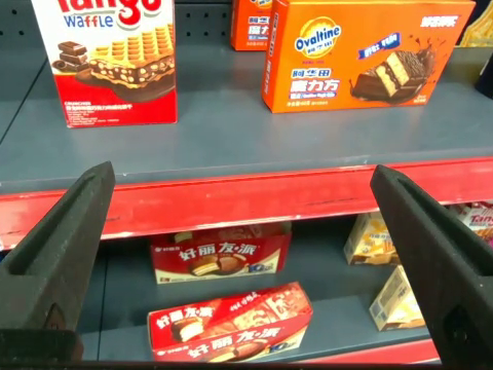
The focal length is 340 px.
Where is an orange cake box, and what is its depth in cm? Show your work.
Pixel: (358, 51)
Edge pixels: (267, 56), (449, 56)
Apparent span = 449 - 267 = 182 px
True span: about 17.3 cm
Depth = focal length * true span / apparent span = 340 * 17.3 / 182 = 32.3 cm
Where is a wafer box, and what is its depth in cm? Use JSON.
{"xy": [107, 36], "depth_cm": 25.1}
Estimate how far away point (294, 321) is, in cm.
49.5
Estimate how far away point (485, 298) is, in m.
0.070
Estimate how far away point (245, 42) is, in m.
0.448
